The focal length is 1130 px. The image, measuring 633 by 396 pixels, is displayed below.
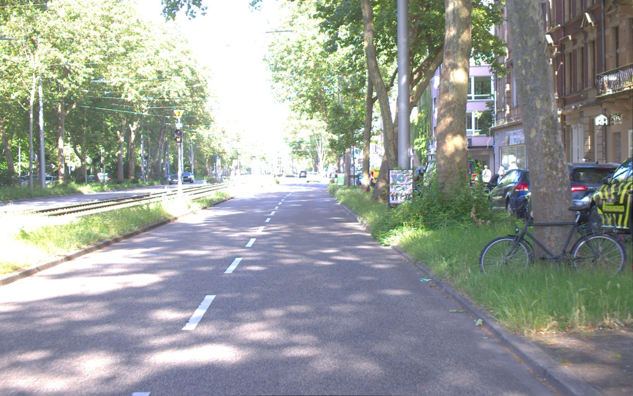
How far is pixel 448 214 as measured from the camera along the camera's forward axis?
22.7 metres

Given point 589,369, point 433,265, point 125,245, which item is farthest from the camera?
point 125,245

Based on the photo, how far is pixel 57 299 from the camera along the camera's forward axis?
44.5ft

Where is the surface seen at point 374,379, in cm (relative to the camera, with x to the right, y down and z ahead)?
(44, 136, 834)

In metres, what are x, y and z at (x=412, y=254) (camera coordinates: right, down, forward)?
(1.73, 1.05, 19.83)

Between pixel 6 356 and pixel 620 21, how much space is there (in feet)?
140

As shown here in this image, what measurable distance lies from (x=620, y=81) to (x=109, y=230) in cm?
2745

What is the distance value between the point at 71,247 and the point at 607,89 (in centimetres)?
3546

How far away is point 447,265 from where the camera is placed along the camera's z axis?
15.7 meters

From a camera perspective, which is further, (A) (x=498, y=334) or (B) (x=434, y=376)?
(A) (x=498, y=334)

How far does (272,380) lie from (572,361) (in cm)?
230

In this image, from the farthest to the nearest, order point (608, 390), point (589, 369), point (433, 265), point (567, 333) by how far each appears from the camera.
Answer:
1. point (433, 265)
2. point (567, 333)
3. point (589, 369)
4. point (608, 390)

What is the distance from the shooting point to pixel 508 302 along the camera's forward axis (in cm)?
1092

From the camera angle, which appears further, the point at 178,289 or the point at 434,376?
the point at 178,289

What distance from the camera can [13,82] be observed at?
79.7 metres

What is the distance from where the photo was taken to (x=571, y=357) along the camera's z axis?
8.82 meters

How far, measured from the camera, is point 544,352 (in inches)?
359

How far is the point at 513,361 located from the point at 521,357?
89 mm

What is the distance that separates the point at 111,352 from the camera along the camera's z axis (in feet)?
31.3

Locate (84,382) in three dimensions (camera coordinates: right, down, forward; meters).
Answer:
(-1.67, 1.36, 8.20)

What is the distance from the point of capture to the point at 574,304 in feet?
33.7

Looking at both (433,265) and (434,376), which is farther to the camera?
(433,265)

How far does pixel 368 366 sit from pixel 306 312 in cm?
338
